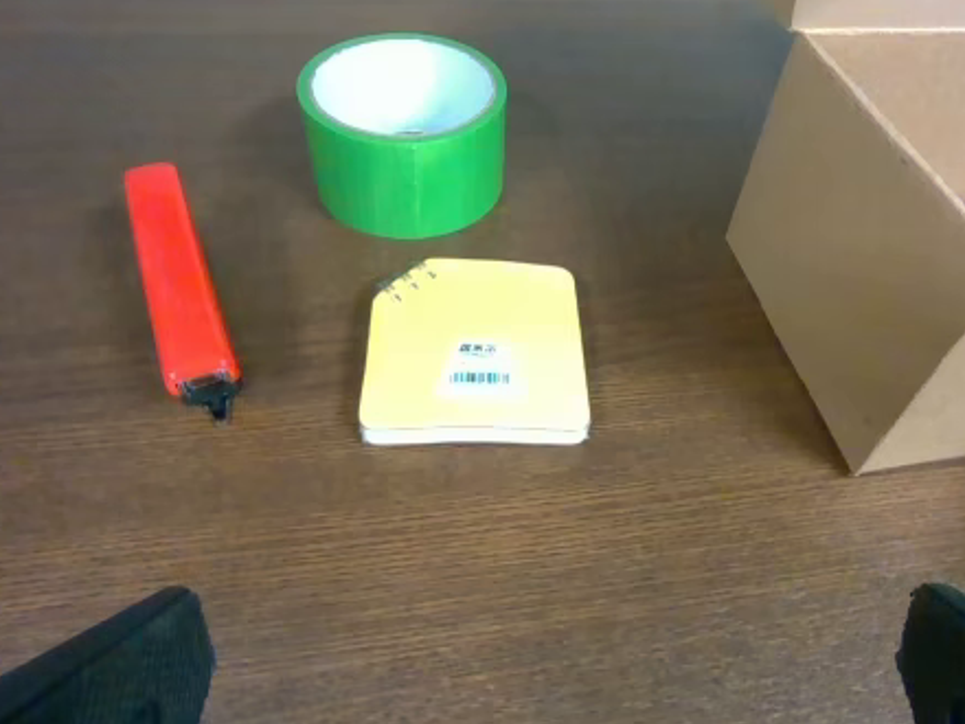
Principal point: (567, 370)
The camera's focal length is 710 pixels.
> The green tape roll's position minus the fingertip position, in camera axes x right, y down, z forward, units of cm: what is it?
-7.7, -16.6, 24.5
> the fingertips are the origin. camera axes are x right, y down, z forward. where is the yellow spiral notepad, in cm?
-3.2, -3.4, 16.2
